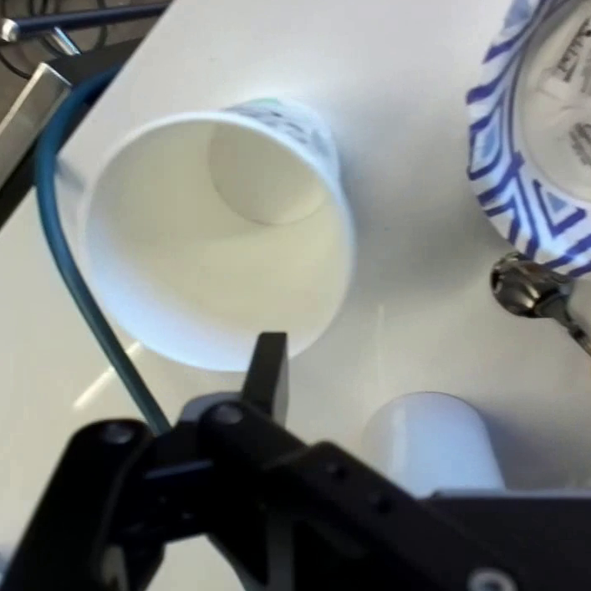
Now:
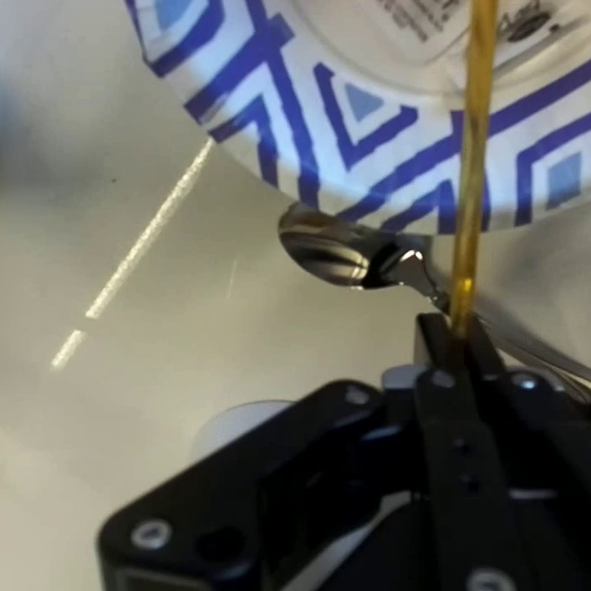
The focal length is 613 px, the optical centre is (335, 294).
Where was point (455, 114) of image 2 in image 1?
out of view
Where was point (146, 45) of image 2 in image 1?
[472, 164]
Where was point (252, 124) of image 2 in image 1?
[510, 209]
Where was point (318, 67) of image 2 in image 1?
[534, 181]
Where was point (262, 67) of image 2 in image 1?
[513, 179]
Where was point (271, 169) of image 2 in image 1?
[514, 234]
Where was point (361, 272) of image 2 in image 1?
[531, 305]
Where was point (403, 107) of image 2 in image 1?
[577, 208]
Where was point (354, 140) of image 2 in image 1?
[554, 223]
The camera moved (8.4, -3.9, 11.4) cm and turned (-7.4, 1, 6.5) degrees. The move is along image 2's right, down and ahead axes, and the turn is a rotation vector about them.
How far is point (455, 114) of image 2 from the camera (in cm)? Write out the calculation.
Same point in image 1: out of view, so can't triangulate
Depth by eye ≈ 17.1 cm
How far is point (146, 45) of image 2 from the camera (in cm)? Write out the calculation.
Same point in image 1: (472, 164)
Lens distortion: small
Corrected for the turn = (472, 164) rotated by (7.4, -1, -6.5) degrees = (445, 64)
Shift in x = 445 - 146 = 299 px
Pixels from centre = 445 - 335 = 110 px
Depth = (focal length * move right - pixels from centre * move ahead) / shift = (613 * 8.4 - 110 * 11.4) / 299 = (5149.2 - 1254) / 299 = 3895.2 / 299 = 13.0 cm
